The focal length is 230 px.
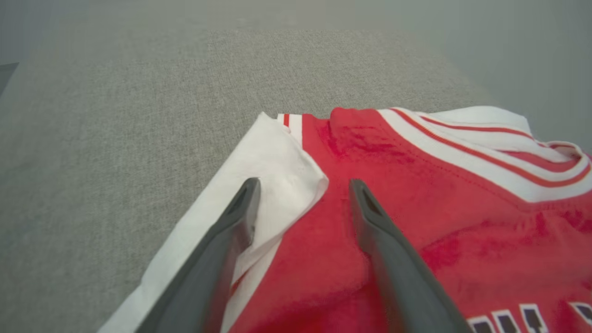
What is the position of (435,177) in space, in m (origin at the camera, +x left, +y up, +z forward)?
(-0.069, -0.006, 0.110)

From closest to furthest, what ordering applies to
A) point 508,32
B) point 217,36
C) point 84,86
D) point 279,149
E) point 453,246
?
point 453,246 < point 279,149 < point 84,86 < point 217,36 < point 508,32

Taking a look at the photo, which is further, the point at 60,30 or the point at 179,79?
the point at 60,30

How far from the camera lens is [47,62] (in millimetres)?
199

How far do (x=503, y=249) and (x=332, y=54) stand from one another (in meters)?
0.204

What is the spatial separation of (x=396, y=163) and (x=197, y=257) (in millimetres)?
103

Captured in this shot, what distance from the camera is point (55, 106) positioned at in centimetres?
16.4

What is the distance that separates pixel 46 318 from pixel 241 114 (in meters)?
0.143

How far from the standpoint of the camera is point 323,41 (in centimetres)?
24.1

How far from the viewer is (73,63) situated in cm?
19.6

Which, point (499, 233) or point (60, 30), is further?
point (60, 30)

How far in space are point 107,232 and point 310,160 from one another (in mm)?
107

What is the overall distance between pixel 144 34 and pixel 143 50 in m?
0.033

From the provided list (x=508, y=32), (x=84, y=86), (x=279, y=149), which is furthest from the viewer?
(x=508, y=32)

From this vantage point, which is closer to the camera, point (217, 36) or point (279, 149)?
point (279, 149)

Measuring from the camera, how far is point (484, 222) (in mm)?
95

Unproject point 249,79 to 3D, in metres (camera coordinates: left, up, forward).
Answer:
(0.038, 0.071, 0.187)

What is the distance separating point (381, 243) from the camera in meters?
0.074

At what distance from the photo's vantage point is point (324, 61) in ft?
0.711

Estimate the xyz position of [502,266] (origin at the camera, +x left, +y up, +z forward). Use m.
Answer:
(-0.085, -0.042, 0.090)

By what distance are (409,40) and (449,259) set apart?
288 millimetres

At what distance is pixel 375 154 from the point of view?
126 millimetres

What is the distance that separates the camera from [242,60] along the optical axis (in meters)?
0.204
